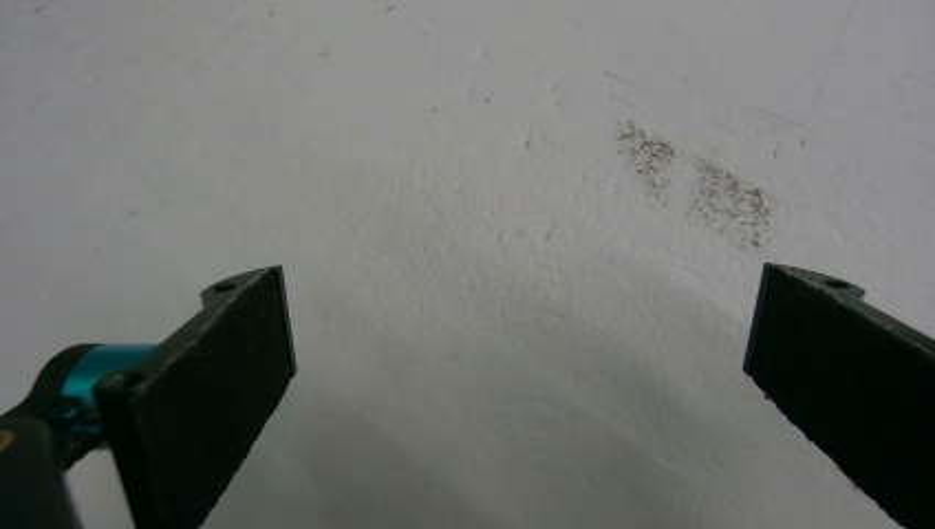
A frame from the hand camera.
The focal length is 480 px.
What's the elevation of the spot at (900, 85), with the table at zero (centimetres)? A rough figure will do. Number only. 0
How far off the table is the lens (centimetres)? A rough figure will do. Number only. 12
